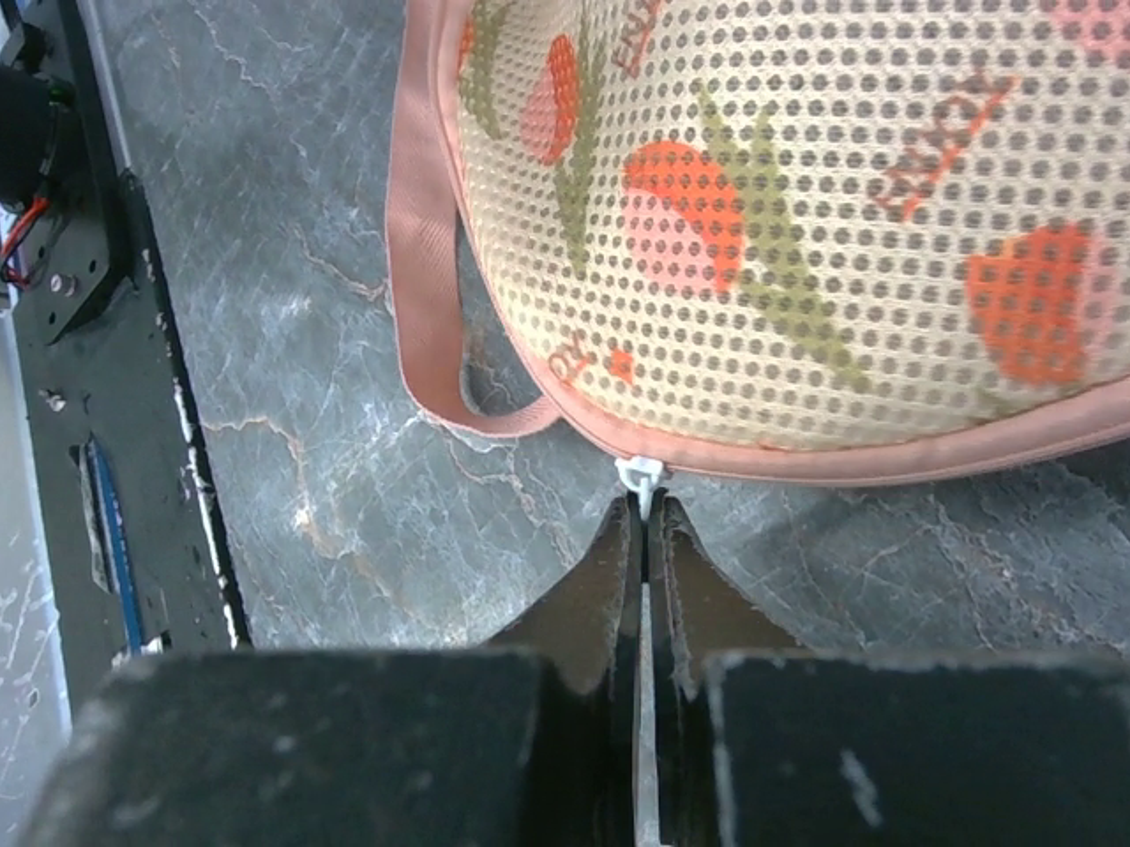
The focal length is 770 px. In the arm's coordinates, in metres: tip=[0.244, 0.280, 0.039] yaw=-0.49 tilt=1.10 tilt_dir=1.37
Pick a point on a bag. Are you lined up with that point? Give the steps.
Bag: at (896, 239)
Where the gripper would land, going straight down: (720, 515)
Gap right in the image ≈ 0.054 m
Gap up in the image ≈ 0.037 m
Image right, in the arm's axes = (cos(yaw), sin(yaw)) = (cos(-0.49), sin(-0.49)) = (0.882, -0.471)
Image up, in the arm's axes = (-sin(yaw), cos(yaw)) = (0.471, 0.882)
Move = gap right × image right + gap up × image up = 0.054 × (0.882, -0.471) + 0.037 × (0.471, 0.882) = (0.065, 0.007) m
Target = tip + move = (0.244, 0.280) + (0.065, 0.007) = (0.309, 0.287) m
Length of the move = √(0.065² + 0.007²) = 0.065 m
Lined up (within 0.02 m)? 0.065 ≥ 0.02, so no
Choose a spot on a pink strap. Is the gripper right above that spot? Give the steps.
Pink strap: at (424, 172)
Where the gripper would land, going straight down: (720, 515)
Gap right in the image ≈ -0.094 m
Gap up in the image ≈ 0.104 m
Image right, in the arm's axes = (cos(yaw), sin(yaw)) = (cos(-0.49), sin(-0.49)) = (0.882, -0.471)
Image up, in the arm's axes = (-sin(yaw), cos(yaw)) = (0.471, 0.882)
Move = gap right × image right + gap up × image up = -0.094 × (0.882, -0.471) + 0.104 × (0.471, 0.882) = (-0.034, 0.136) m
Target = tip + move = (0.244, 0.280) + (-0.034, 0.136) = (0.210, 0.416) m
Length of the move = √((-0.034)² + 0.136²) = 0.140 m
Lined up (within 0.02 m)? 0.140 ≥ 0.02, so no
